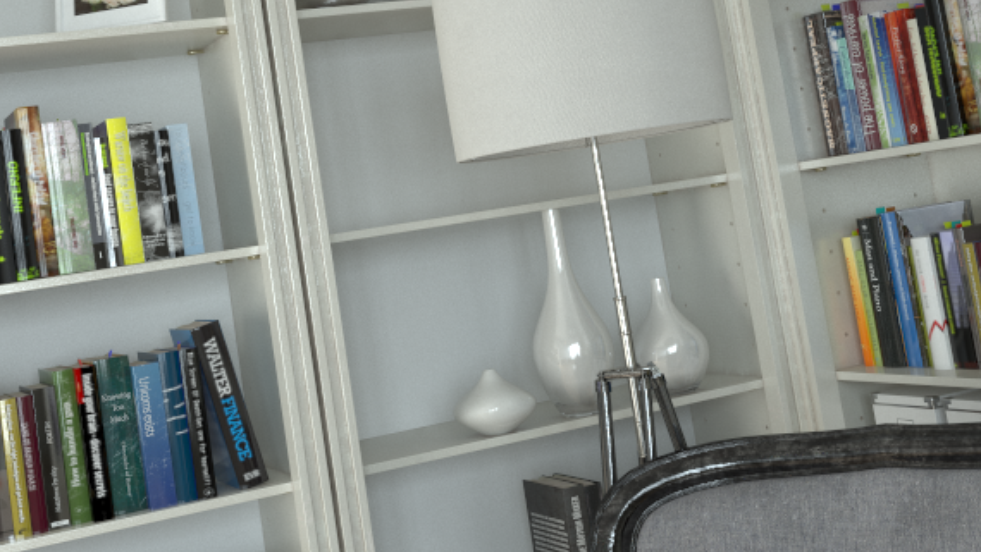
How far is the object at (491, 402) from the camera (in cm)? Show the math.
Endpoints: (512, 384), (477, 433)
Physical span ≈ 11.1 cm
Apparent span = √((512 - 477)² + (433 - 384)²) = 60 px
Focal length ≈ 1530 px
Depth = focal length × physical span / apparent span = 1530 × 11.1 / 60 = 283.1 cm
